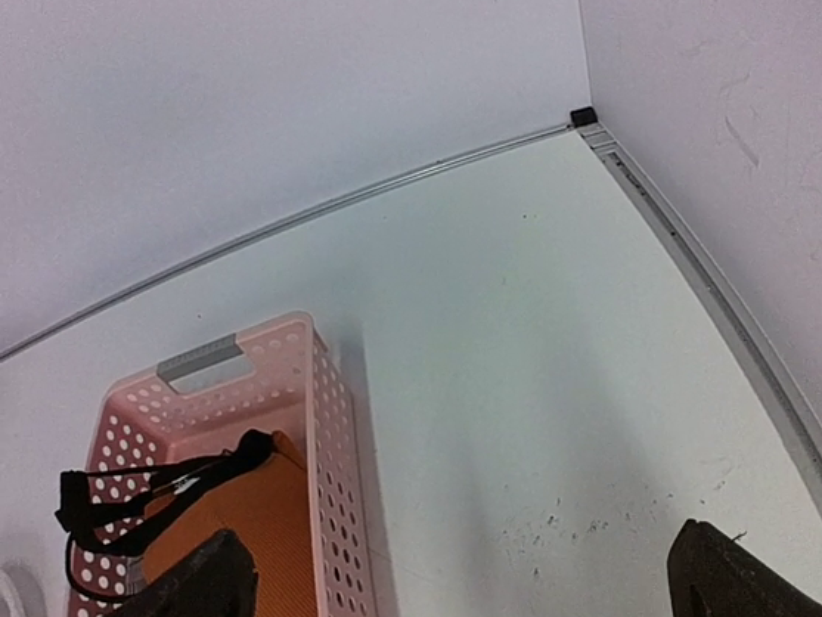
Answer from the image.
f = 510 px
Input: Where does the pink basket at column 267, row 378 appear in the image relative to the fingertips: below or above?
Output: above
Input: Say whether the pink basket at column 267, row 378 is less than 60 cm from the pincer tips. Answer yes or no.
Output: yes
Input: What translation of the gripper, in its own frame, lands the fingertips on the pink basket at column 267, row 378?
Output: 14.7 cm left, 12.0 cm down, 24.0 cm forward
